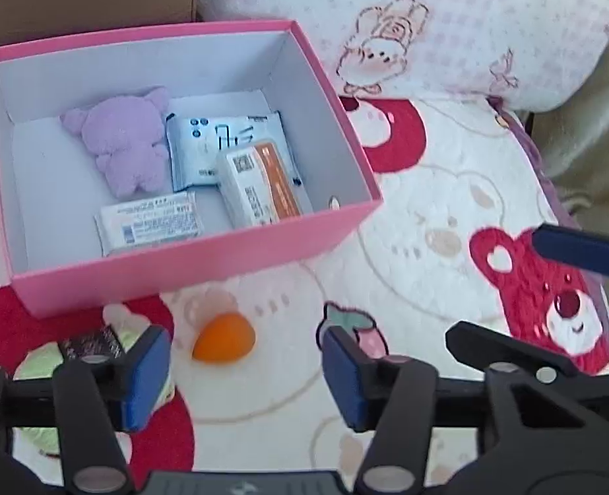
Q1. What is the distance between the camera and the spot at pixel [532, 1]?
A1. 519 millimetres

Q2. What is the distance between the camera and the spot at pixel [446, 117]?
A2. 618 millimetres

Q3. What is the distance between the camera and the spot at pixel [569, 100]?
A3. 830 millimetres

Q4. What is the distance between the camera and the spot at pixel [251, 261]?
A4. 406 millimetres

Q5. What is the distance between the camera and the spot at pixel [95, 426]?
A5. 73 millimetres

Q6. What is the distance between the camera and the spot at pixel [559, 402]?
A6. 83 millimetres

